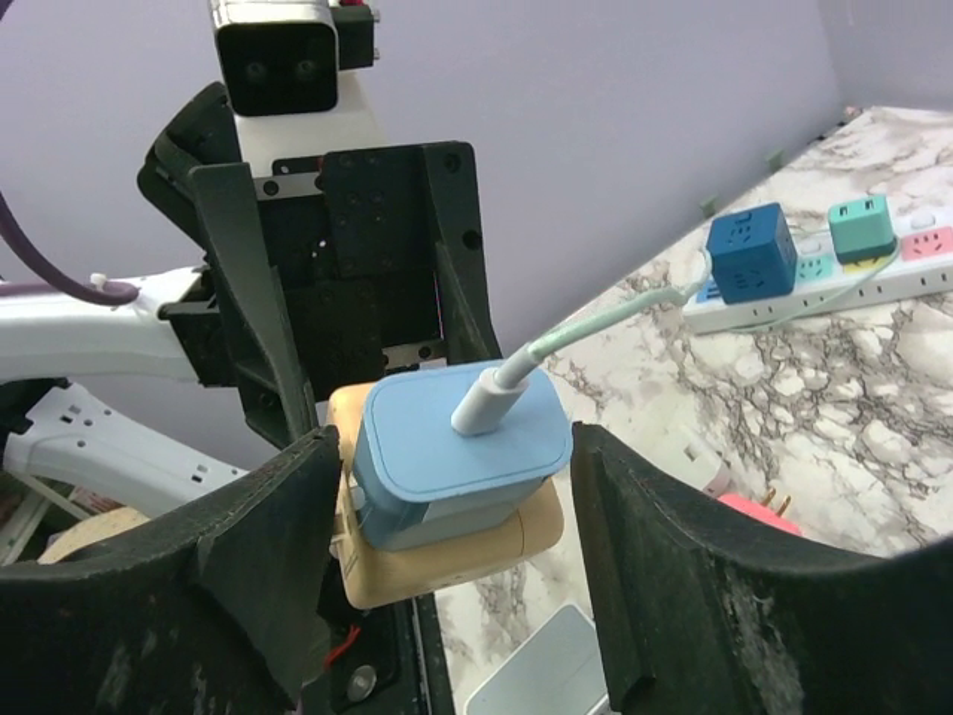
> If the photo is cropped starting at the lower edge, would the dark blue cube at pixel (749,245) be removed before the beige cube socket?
No
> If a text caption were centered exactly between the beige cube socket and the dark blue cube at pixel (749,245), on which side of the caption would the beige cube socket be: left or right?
Left
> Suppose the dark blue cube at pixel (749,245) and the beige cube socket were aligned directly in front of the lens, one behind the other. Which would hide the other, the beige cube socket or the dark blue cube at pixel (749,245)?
The beige cube socket
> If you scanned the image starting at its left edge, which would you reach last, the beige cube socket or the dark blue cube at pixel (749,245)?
The dark blue cube
